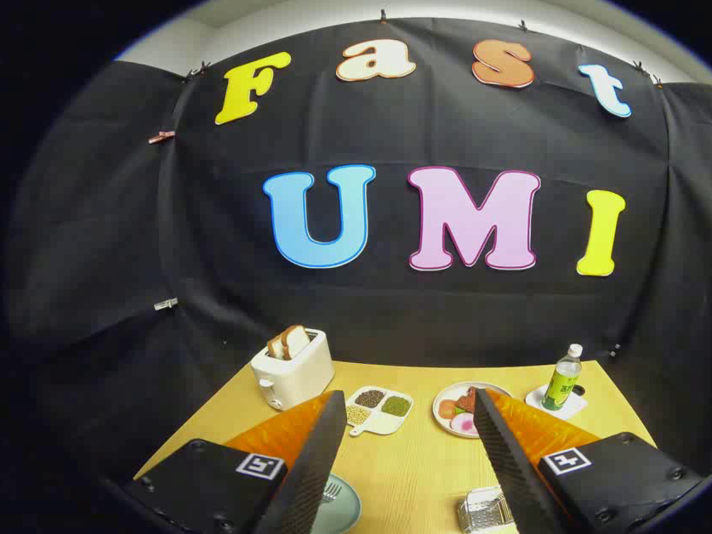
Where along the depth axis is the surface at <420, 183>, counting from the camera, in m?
It's about 0.604 meters away.
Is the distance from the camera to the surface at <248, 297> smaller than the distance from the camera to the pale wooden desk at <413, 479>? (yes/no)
no
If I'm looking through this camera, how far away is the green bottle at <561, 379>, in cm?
Maybe 40.5 centimeters.
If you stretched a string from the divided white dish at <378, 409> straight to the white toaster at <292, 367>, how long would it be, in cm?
Around 23.1 centimeters, point to point.
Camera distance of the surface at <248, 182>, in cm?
It's 67.5 centimeters away.
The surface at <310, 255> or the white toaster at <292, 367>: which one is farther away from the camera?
The surface at <310, 255> is the more distant one.
